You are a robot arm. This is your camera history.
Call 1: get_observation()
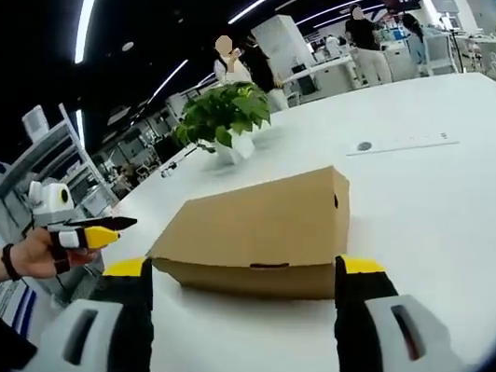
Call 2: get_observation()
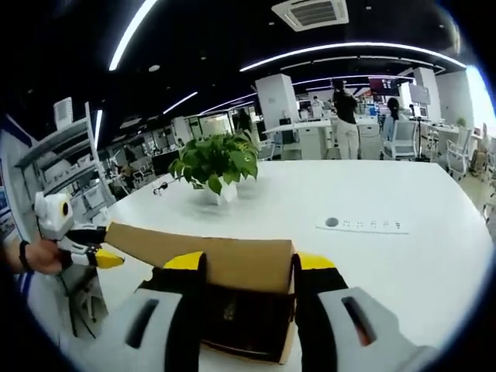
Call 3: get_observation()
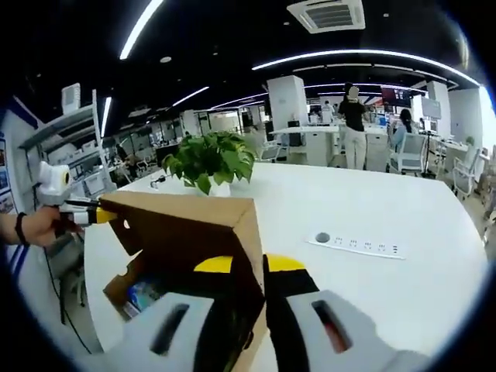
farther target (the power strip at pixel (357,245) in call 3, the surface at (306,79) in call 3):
surface at (306,79) in call 3
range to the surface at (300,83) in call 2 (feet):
16.2
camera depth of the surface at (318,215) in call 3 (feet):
1.5
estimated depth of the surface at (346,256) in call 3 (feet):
1.0
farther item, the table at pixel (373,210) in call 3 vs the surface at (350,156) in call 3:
surface at (350,156) in call 3
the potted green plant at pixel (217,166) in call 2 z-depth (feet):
1.9
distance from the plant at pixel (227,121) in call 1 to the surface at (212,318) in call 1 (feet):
1.8
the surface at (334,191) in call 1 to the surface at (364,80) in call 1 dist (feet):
9.5
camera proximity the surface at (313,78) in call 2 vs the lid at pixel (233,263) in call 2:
lid at pixel (233,263) in call 2
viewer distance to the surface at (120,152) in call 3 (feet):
13.8
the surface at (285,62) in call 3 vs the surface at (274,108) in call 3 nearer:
surface at (285,62) in call 3
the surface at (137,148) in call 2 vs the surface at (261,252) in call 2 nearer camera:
surface at (261,252) in call 2
